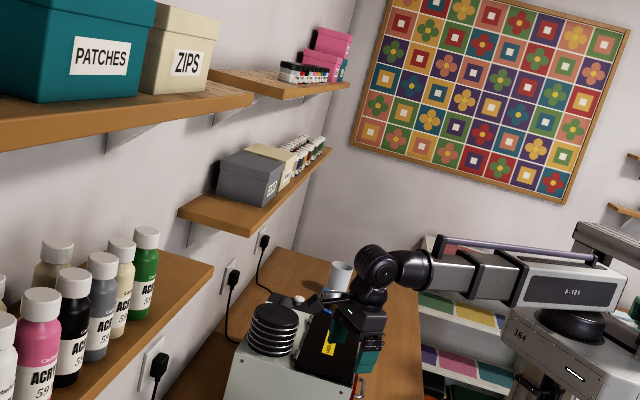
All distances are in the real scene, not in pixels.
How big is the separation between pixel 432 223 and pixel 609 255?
1531 millimetres

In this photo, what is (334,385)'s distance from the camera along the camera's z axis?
3.953 ft

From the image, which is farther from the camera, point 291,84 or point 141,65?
point 291,84

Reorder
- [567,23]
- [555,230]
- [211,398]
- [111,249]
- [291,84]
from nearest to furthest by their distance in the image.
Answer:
[111,249] < [291,84] < [211,398] < [567,23] < [555,230]

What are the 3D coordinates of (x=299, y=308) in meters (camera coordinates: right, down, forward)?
(-0.054, 0.285, 1.508)

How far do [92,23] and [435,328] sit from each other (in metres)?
2.875

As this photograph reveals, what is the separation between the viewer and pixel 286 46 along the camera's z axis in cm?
152.9

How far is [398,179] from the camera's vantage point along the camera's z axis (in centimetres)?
291.5

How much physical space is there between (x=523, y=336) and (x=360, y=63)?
5.907 ft

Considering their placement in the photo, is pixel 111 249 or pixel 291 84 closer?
pixel 111 249

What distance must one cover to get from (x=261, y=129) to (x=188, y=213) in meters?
0.546

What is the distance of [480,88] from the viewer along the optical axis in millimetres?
2759

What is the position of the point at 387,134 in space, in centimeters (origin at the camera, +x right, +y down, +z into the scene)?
(33.7, -32.7, 286.7)

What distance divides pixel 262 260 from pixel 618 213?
1788 millimetres

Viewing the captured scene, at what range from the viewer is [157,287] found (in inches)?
27.81

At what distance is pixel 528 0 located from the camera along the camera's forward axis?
8.718 ft

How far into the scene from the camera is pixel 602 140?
2738 millimetres

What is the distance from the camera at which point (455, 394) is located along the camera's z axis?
293.2 centimetres

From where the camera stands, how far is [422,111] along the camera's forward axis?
2.819 meters

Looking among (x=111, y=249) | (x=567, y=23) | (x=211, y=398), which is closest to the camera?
(x=111, y=249)

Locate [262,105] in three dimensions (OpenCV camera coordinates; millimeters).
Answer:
(-145, -239, 1451)

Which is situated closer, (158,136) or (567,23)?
(158,136)

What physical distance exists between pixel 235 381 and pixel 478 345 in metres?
2.079
